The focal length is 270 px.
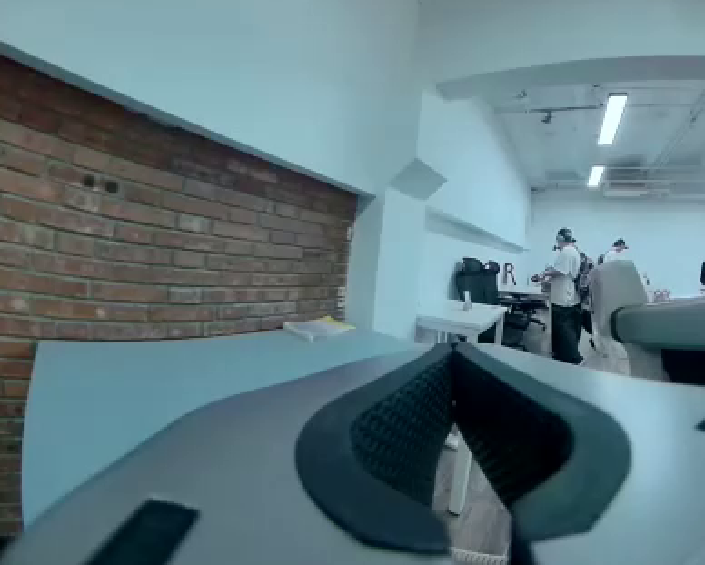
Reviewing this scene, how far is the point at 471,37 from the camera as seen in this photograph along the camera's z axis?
1.050 m

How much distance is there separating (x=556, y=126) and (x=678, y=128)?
2.014 m

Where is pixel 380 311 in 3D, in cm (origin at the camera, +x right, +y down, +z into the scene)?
(14.1, 15.2, 146.6)

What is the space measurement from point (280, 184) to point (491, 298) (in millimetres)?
2613

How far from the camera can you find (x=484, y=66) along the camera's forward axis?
1027 mm

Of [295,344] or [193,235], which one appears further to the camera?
[295,344]

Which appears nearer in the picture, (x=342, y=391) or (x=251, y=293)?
(x=342, y=391)

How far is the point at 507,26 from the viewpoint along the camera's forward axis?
899 millimetres

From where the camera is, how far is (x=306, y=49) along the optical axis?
89.5 cm

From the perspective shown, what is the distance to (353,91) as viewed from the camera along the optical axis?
3.688ft

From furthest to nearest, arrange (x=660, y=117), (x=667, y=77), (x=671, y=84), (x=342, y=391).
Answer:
(x=660, y=117), (x=671, y=84), (x=667, y=77), (x=342, y=391)

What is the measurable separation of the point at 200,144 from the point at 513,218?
4157 millimetres

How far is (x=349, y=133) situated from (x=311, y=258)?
613 mm

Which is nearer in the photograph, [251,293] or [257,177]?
[257,177]

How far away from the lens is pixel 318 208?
1.314 m

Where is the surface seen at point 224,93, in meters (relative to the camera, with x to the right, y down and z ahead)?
(-0.451, -0.558, 0.761)

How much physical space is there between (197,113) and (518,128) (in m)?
3.806

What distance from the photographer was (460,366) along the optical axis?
0.337 feet

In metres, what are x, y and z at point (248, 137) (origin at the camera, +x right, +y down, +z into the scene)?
(-0.377, -0.458, 0.863)

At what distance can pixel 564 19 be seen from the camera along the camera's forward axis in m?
0.682

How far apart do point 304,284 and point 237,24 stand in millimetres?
1065

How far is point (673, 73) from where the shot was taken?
0.450 metres

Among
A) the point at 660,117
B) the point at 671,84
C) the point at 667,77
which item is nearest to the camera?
the point at 667,77
